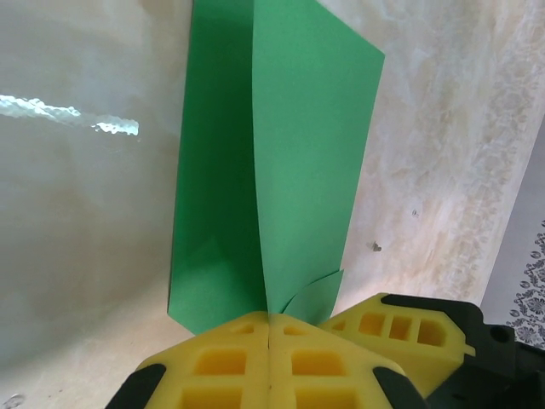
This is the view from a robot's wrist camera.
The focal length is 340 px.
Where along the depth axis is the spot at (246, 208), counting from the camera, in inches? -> Roughly 3.7 in.
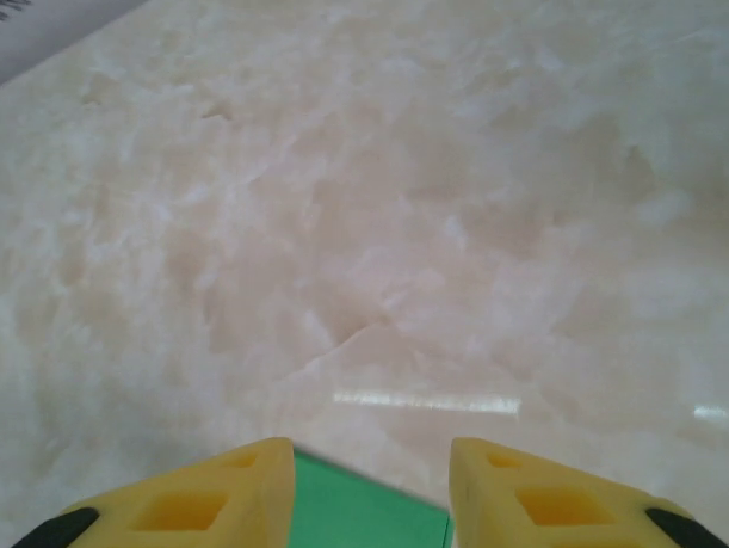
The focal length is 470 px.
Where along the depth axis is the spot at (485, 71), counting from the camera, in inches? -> Roughly 8.5 in.
